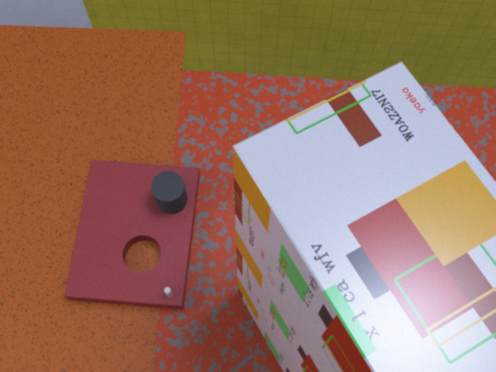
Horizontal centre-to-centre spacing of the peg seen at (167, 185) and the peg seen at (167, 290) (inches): 3 in
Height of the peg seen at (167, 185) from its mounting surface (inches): 1 in
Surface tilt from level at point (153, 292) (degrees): 0°
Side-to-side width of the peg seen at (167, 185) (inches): 1 in
